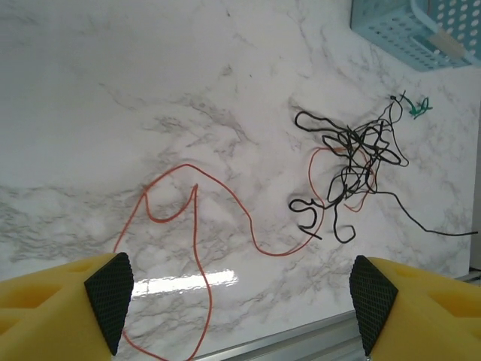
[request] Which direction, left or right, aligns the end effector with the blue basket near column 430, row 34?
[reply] right
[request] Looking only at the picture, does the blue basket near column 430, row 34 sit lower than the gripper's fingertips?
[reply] no
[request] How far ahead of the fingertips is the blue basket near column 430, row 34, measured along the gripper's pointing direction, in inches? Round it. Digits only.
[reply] 13
